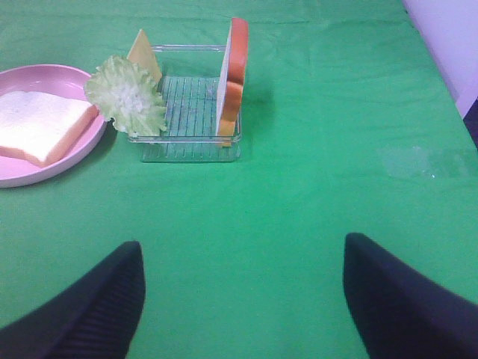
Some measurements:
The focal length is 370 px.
Input: Which direction, right or left, takes the gripper farther from the tray near x=190, y=140?
1: right
2: left
Output: 1
Input: Lateral alignment with the lettuce: which direction should the gripper move?
1: left
2: right
Output: 1
Input: fingertips past the lettuce after moving the gripper 0.2 metres forward?
1: No
2: Yes
Output: 1
